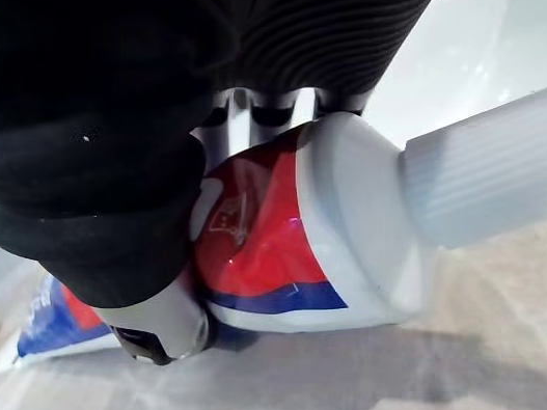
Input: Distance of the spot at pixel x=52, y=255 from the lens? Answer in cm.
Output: Roughly 6.4cm
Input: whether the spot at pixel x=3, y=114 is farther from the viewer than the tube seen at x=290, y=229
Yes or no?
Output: No
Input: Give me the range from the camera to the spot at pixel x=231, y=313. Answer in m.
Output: Roughly 0.082m
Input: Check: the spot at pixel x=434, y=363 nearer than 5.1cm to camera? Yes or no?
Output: No
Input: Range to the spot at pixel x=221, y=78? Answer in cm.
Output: Roughly 6.8cm
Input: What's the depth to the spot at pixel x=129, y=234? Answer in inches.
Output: Roughly 2.5in
